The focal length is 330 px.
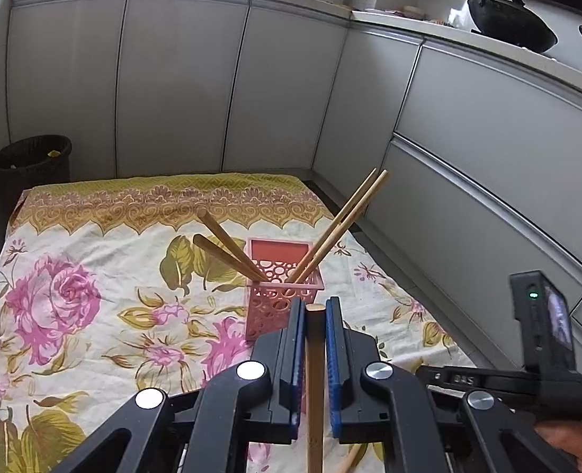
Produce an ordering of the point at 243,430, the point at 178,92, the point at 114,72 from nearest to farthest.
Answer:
the point at 243,430
the point at 114,72
the point at 178,92

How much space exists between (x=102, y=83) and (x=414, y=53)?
95.7cm

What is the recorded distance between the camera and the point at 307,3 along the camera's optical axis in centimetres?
92.3

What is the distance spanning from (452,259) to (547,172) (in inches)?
14.38

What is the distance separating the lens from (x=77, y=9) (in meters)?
0.619

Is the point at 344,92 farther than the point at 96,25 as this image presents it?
Yes

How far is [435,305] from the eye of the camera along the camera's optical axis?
37.04 inches

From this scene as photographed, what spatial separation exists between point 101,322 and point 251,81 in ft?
3.129

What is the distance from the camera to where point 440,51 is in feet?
2.399

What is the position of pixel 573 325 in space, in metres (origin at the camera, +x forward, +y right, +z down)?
(0.510, 0.631, 0.210)

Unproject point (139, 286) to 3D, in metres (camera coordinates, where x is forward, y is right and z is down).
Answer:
(0.395, -0.201, 0.067)

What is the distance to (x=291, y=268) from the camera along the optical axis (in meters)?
0.390

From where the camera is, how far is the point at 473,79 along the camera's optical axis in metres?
0.667

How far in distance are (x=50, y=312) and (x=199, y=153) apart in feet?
2.953

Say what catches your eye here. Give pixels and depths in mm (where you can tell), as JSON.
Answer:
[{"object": "cream floral cloth", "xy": [69, 304], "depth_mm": 336}, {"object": "single wooden chopstick", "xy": [313, 437]}, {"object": "pink perforated utensil holder", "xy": [280, 304]}]

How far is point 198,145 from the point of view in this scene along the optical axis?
1.104 m

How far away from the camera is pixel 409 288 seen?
39.22 inches

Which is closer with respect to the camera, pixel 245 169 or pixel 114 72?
pixel 114 72
